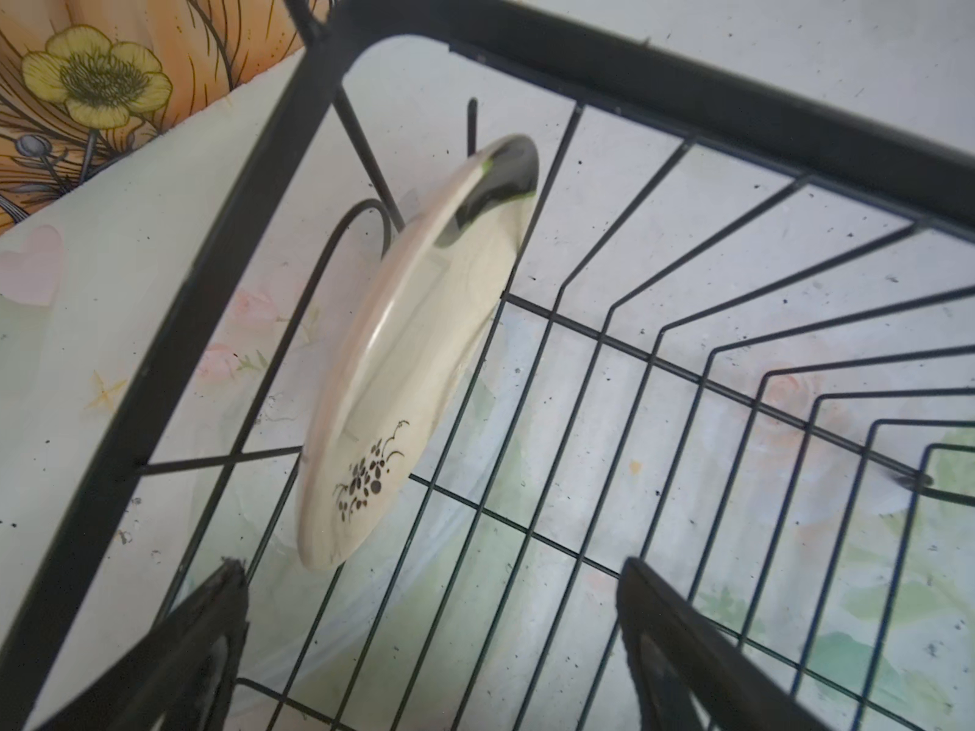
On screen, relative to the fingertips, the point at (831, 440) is higher.
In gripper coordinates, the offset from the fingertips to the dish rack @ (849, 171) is 8.7 centimetres to the right, 8.1 centimetres up and 2.9 centimetres forward.
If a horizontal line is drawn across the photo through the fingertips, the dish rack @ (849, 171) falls above it.
